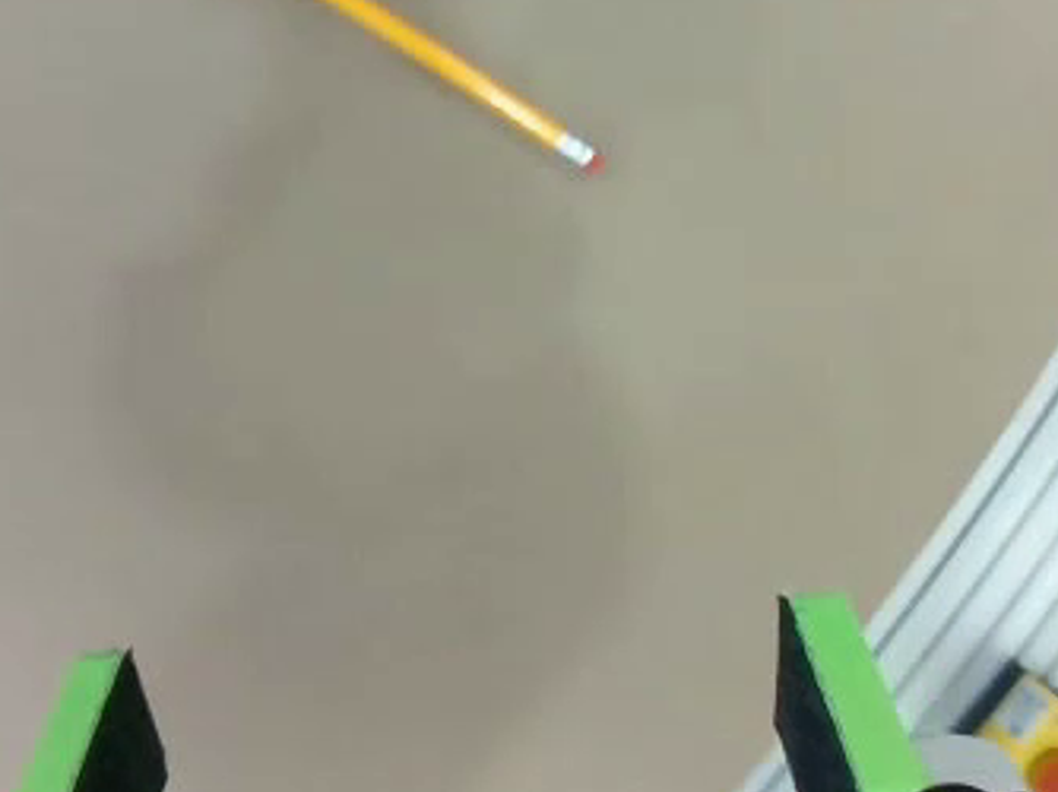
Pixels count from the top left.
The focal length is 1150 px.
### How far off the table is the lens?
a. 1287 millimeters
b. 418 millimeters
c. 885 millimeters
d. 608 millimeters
b. 418 millimeters

